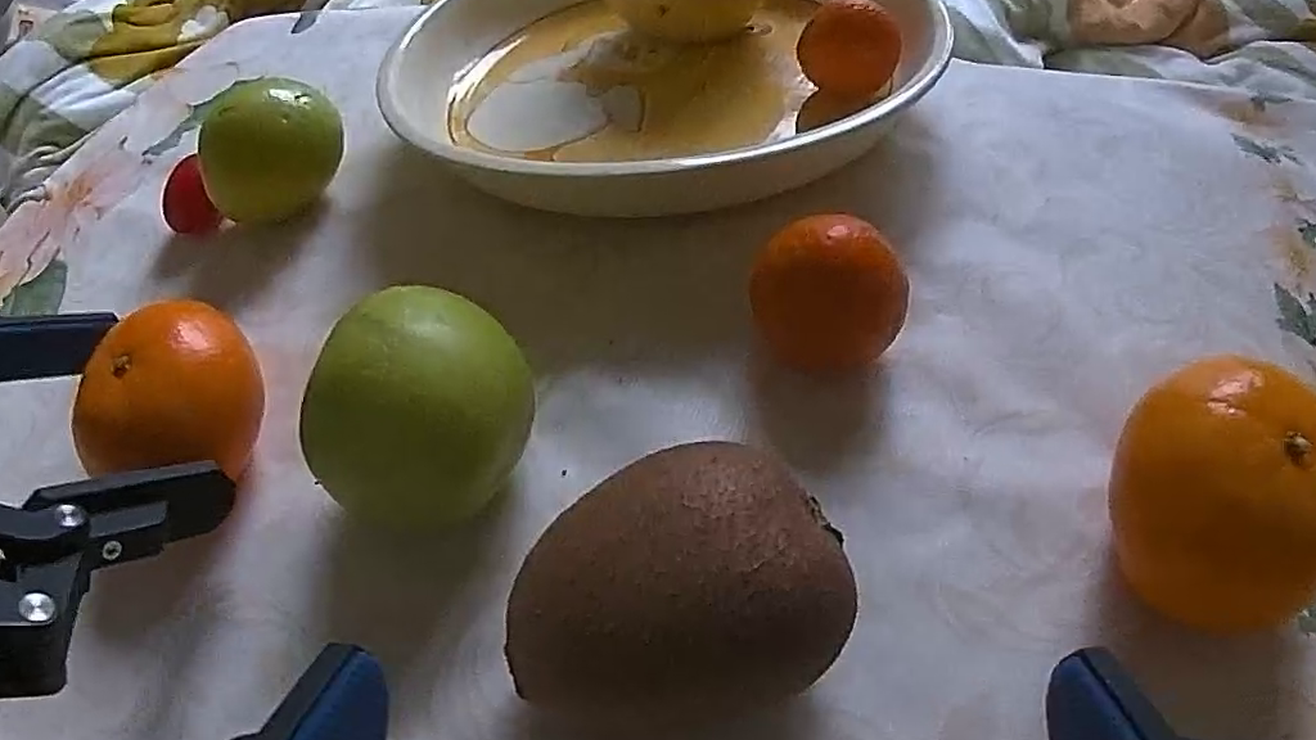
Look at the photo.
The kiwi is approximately 60 millimetres in width.
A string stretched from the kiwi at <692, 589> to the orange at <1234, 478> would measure 100 millimetres.
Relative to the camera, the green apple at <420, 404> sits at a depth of 144 millimetres.
